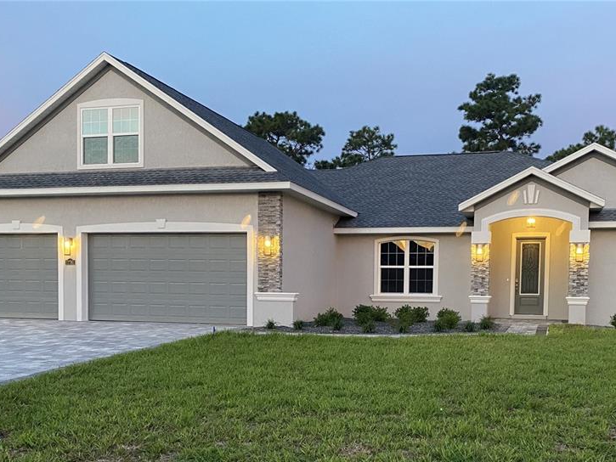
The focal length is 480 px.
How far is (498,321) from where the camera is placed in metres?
12.2

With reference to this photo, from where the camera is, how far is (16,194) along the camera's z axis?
41.9 feet

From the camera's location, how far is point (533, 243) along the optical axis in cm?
1315

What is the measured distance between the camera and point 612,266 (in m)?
11.6

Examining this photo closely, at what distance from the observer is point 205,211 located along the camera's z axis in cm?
1184

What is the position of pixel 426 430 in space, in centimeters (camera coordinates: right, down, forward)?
(105, 176, 416)

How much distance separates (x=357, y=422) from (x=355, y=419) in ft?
0.28

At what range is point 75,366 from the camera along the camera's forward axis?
6.99 meters

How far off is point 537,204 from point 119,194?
1031 cm

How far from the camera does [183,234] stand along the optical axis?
12184mm

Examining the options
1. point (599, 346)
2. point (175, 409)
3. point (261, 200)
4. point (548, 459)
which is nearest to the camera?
point (548, 459)

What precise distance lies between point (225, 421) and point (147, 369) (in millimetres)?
2540

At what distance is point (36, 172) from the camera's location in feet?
43.8

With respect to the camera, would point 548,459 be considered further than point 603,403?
No

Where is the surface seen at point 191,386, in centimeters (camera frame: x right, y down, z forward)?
(-135, 183, 582)

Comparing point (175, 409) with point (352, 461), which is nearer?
point (352, 461)

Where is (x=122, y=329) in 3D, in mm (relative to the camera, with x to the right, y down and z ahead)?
(-4030, 2176, 11035)

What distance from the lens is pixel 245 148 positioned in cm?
1187

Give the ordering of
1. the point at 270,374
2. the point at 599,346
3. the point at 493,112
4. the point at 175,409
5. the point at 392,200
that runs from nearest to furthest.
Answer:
the point at 175,409 → the point at 270,374 → the point at 599,346 → the point at 392,200 → the point at 493,112

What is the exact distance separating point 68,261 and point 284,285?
5589 millimetres

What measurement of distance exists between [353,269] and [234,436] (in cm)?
1026

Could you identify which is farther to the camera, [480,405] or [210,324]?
[210,324]

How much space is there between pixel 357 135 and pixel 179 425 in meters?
37.3
